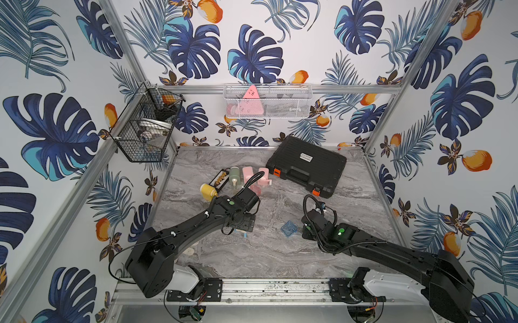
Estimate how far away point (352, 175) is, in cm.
111.6
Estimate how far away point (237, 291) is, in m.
0.77
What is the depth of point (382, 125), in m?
1.09
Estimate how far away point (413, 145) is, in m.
0.89
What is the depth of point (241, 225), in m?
0.76
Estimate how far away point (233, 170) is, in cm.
105.0
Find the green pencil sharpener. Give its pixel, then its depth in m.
(235, 179), 1.019 m
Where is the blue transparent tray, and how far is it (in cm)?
(288, 228), 92.1 cm
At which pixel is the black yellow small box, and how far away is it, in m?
(220, 179), 1.073 m
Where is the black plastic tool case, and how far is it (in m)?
(325, 169), 1.049 m
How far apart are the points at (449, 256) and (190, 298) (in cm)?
73.2
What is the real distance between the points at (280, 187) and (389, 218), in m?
0.55
